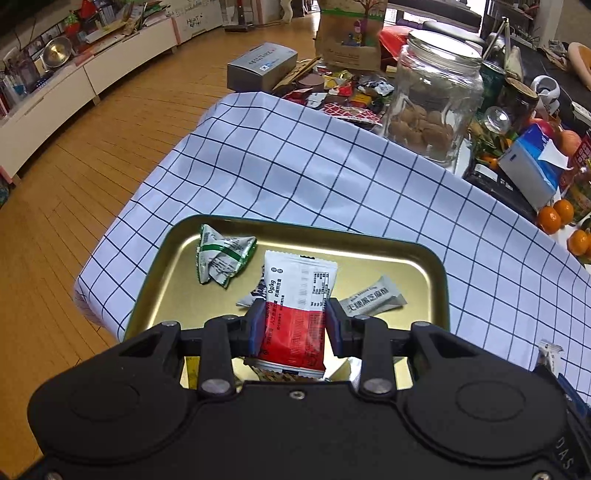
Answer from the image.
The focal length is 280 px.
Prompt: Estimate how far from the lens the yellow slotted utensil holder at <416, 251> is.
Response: This image doesn't seem to have a yellow slotted utensil holder in it.

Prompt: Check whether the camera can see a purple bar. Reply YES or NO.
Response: NO.

